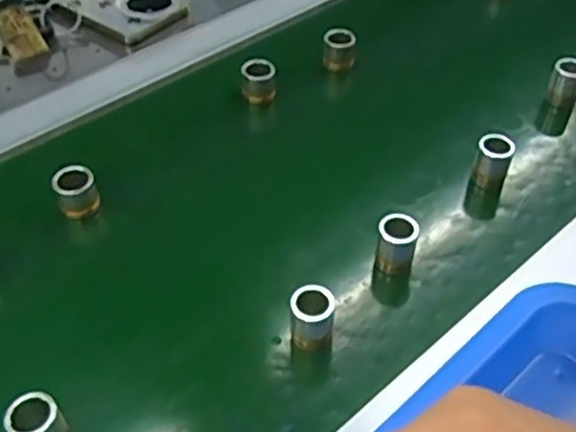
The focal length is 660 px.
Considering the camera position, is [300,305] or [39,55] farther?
[39,55]

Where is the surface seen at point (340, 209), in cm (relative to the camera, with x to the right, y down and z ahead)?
(3.5, -0.4, 43.6)

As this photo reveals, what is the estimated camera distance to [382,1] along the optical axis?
59.7 centimetres

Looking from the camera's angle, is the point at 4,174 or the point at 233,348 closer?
the point at 233,348

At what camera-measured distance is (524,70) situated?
53.6 centimetres

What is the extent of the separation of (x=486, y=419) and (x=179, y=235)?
27.3 centimetres

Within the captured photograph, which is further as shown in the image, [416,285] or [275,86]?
[275,86]

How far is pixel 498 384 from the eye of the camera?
348 millimetres

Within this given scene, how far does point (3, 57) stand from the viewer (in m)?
0.538

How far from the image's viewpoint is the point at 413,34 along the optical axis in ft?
1.912

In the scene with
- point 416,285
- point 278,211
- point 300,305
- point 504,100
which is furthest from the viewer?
point 504,100

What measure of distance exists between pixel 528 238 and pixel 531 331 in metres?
0.087

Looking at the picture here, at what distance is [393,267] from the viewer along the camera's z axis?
39.1cm

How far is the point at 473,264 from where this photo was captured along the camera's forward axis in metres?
0.397

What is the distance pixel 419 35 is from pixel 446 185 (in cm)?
19.2

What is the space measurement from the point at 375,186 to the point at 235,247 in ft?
0.352

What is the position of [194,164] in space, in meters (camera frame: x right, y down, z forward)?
(-0.065, -0.036, 0.460)

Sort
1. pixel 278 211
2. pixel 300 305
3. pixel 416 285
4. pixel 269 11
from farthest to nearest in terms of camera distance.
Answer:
pixel 269 11 → pixel 278 211 → pixel 416 285 → pixel 300 305

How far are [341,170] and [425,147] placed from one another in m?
0.066

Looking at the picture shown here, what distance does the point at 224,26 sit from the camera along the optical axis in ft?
1.916

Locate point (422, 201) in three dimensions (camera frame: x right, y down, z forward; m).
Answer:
(0.089, -0.010, 0.439)

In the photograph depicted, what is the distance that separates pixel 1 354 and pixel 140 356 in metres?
0.075

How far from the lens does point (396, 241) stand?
37.5 centimetres
